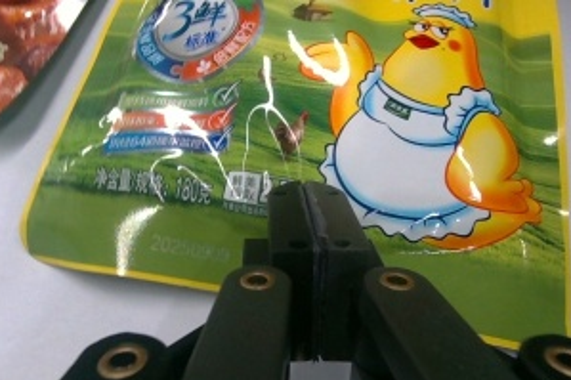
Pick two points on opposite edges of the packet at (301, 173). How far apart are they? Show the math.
Real size ≈ 15.2 cm
Endpoints: (41, 173), (564, 173)
Size in pixels = 564 - 41 = 523 px
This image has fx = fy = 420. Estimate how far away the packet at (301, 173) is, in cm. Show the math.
Distance from the camera = focal length · real size / size in pixels = 420 · 15.2 / 523 = 12.2 cm
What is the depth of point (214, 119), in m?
0.113
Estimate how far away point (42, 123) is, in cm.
14.2
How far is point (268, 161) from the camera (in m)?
0.110
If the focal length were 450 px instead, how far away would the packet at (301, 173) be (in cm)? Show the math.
Distance from the camera = focal length · real size / size in pixels = 450 · 15.2 / 523 = 13.1 cm
